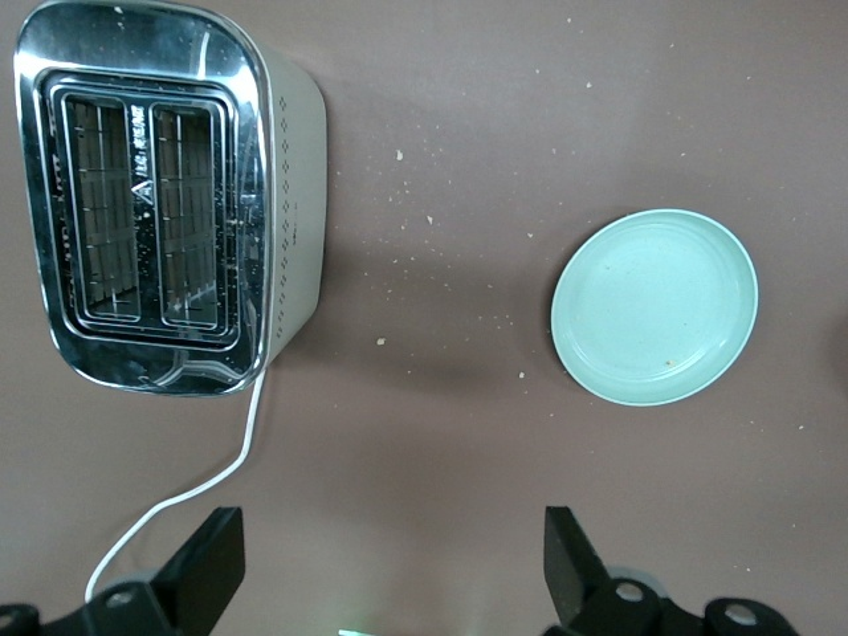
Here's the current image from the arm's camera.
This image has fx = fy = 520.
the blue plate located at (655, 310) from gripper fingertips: 42.8 cm
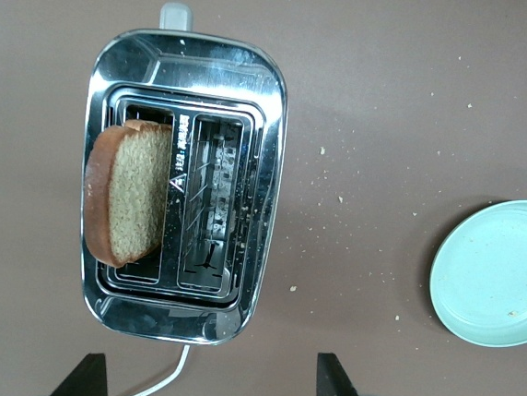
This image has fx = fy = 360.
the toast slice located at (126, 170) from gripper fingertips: 14.2 cm
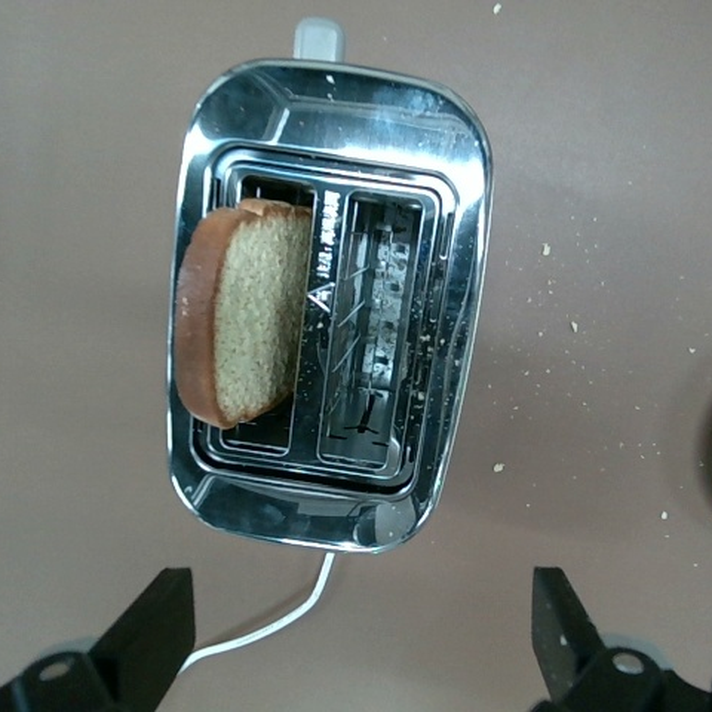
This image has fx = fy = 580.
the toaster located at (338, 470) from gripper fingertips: 13.9 cm
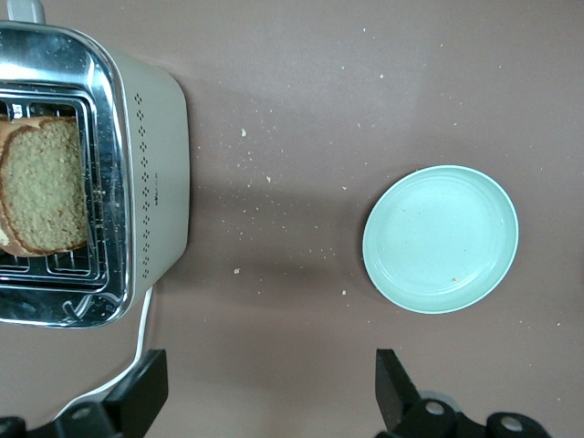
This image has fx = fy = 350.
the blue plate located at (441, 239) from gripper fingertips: 36.8 cm
